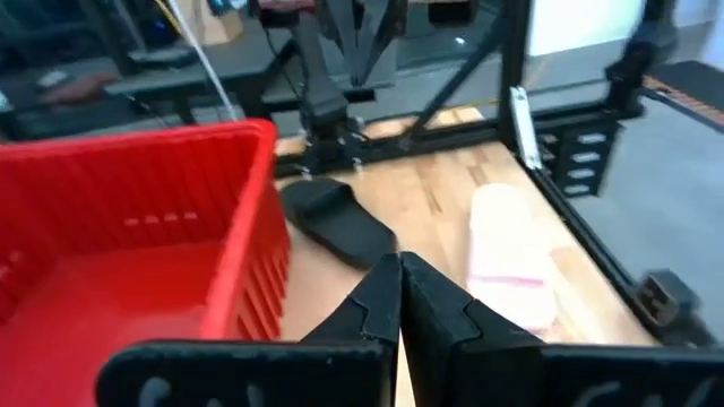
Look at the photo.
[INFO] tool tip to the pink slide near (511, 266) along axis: 30.0 centimeters
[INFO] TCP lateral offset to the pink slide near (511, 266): right 16.8 centimeters
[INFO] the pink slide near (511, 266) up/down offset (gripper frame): down 16.6 centimeters
